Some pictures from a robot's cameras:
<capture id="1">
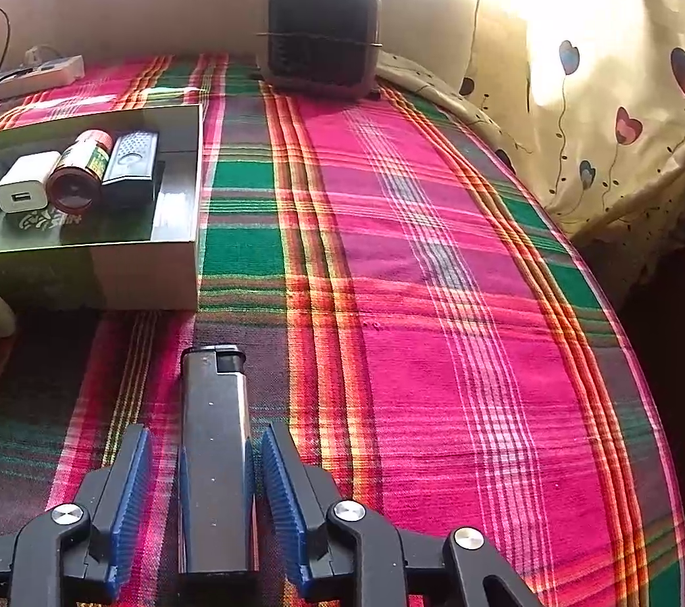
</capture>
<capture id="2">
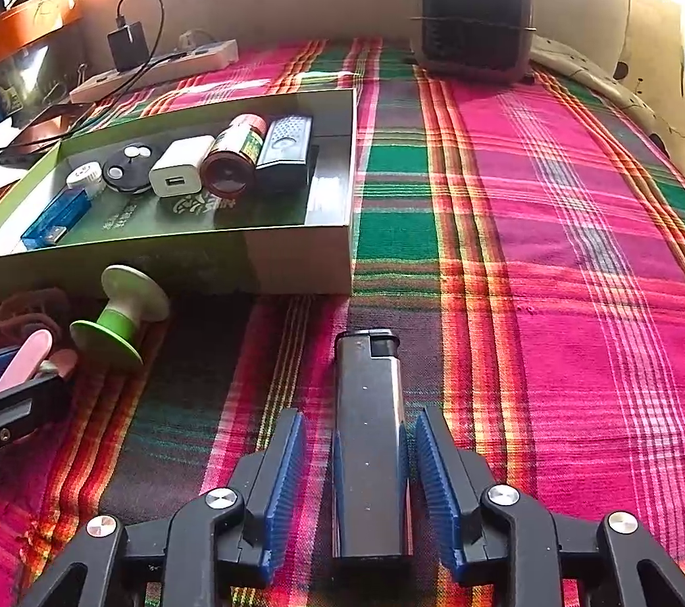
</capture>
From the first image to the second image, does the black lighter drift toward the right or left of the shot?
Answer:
right
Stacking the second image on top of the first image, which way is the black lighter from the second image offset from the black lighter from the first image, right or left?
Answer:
right
